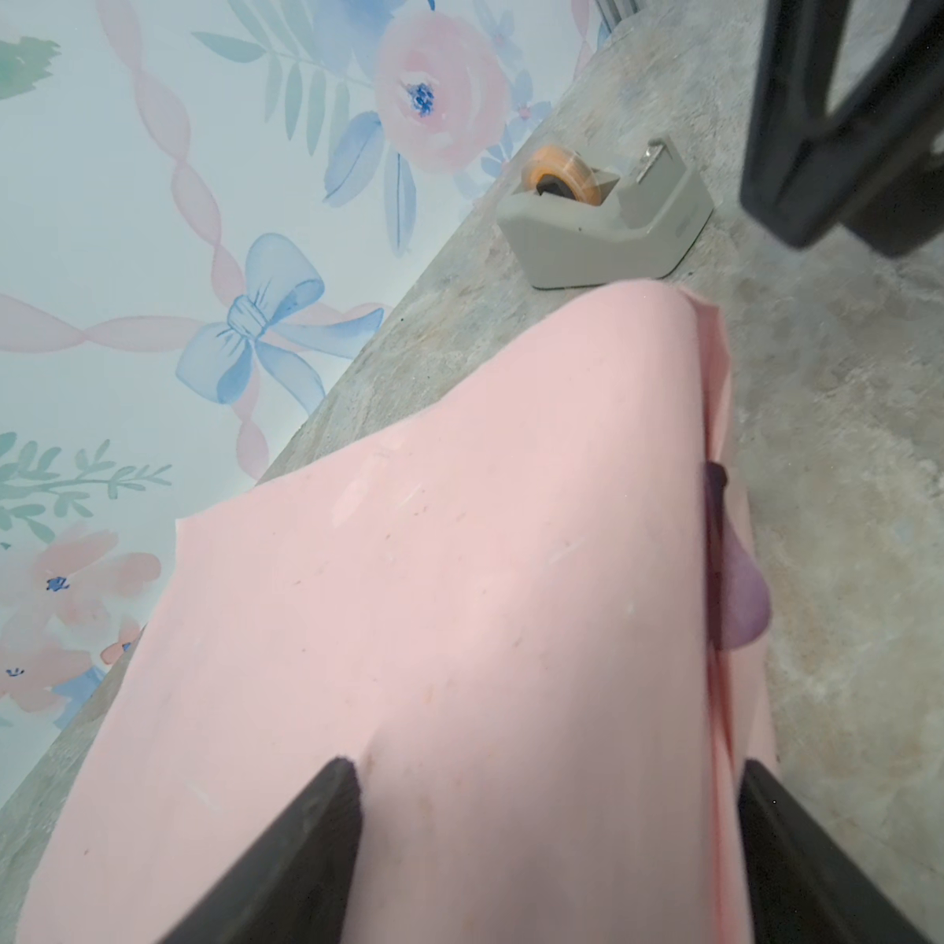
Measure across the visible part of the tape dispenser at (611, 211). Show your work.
Physical size ≈ 12.2 cm
Edge pixels: (497, 221), (712, 203)
Size in pixels = √((712 - 497)² + (221 - 203)²) = 216 px
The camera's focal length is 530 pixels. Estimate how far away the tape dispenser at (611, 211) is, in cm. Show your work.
Distance from the camera = focal length · physical size / size in pixels = 530 · 12.2 / 216 = 29.9 cm
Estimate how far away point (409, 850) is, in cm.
8.4
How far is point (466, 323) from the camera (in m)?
0.381
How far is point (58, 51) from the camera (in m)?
0.358
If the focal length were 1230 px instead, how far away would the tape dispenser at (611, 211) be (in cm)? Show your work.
Distance from the camera = focal length · physical size / size in pixels = 1230 · 12.2 / 216 = 69.5 cm
